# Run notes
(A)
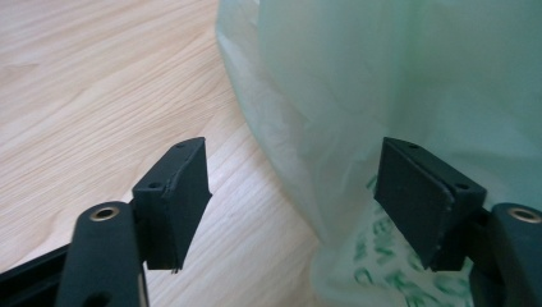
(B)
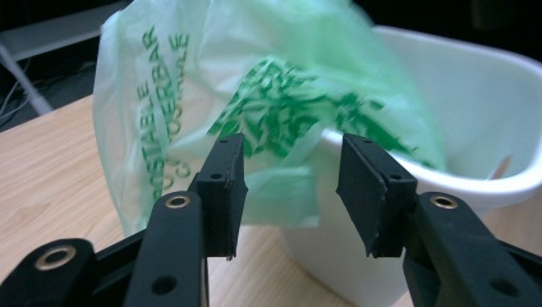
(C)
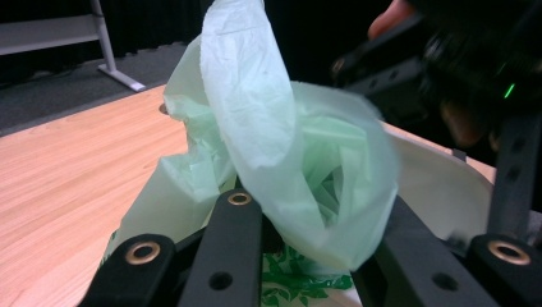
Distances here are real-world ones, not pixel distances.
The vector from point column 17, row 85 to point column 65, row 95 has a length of 32 centimetres.
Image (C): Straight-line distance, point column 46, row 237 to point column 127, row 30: 223 centimetres.
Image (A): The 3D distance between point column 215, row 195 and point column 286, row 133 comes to 6 centimetres.
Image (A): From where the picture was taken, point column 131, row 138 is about 19 centimetres away.
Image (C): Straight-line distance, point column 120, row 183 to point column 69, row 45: 203 centimetres.
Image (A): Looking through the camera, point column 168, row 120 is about 20 centimetres away.
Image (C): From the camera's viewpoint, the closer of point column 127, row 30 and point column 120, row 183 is point column 120, row 183.
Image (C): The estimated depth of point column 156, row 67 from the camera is 206 centimetres.
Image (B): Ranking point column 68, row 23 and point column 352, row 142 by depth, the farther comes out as point column 68, row 23.
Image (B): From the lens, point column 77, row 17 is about 161 centimetres away.
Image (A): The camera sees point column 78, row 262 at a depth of 5 centimetres.
